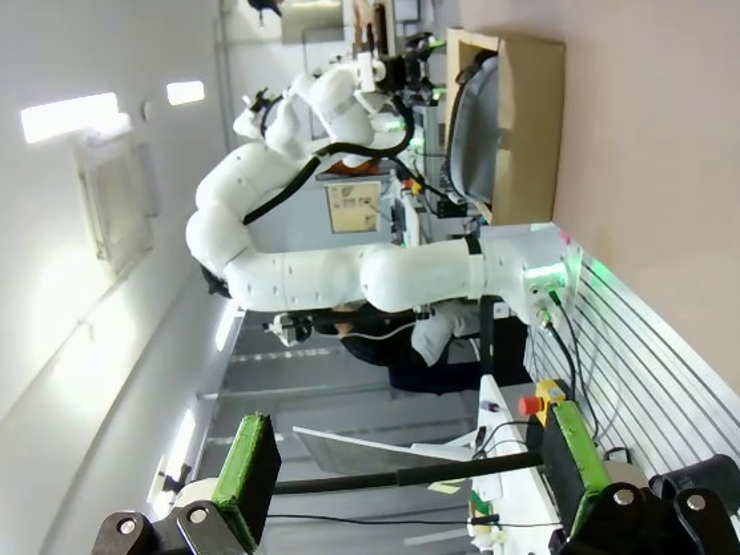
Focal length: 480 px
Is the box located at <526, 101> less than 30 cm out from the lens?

no

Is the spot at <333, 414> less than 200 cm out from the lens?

no

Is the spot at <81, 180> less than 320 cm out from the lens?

yes

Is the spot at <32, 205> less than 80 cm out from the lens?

no

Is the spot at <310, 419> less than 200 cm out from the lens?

no

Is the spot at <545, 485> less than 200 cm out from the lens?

yes

